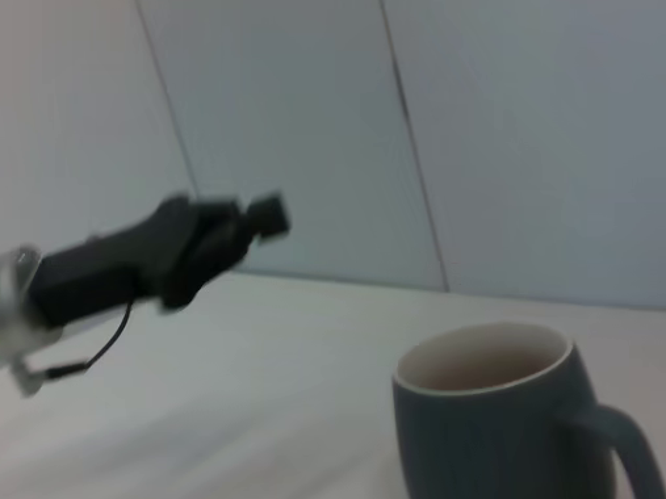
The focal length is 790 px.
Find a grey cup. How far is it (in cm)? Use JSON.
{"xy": [507, 439], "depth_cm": 31.5}
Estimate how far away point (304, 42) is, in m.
0.738
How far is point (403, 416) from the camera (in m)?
0.346
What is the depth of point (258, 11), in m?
0.777
